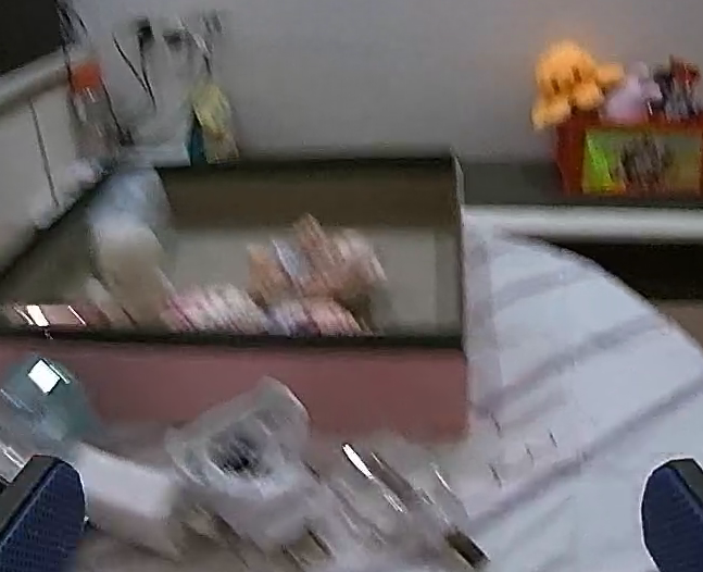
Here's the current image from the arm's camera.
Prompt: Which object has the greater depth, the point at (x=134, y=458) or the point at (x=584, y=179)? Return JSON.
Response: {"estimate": "point at (x=584, y=179)"}

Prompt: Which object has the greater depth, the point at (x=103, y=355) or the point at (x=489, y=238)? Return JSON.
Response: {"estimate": "point at (x=489, y=238)"}

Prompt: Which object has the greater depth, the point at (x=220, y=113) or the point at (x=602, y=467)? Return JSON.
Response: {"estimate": "point at (x=220, y=113)"}

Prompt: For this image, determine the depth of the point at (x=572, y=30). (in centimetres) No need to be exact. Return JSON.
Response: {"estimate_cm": 128}

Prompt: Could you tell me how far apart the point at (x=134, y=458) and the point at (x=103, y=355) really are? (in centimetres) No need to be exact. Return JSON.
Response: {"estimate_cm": 5}

